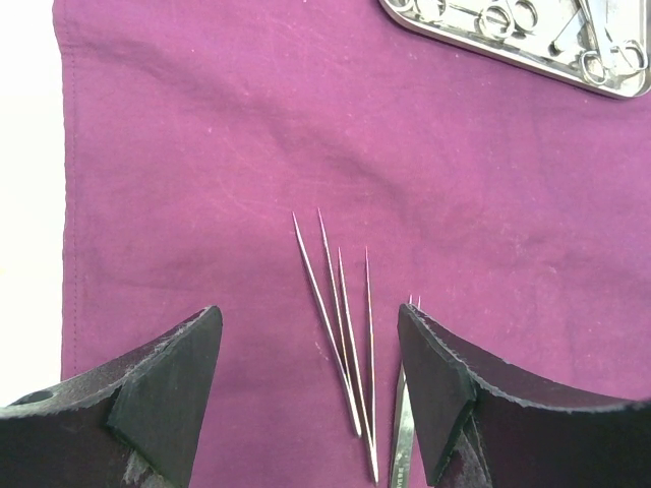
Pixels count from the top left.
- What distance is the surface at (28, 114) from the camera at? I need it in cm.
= 20.7
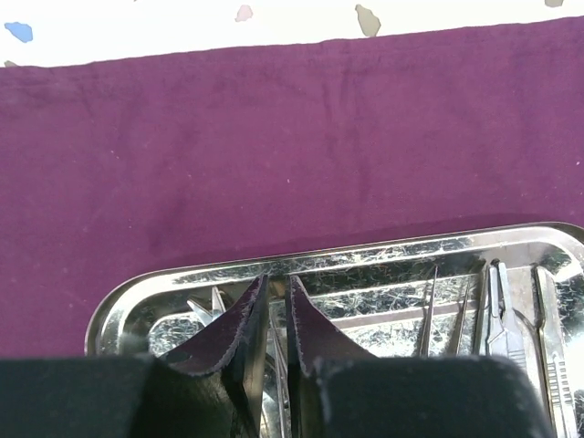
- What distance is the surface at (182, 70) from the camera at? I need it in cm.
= 17.3
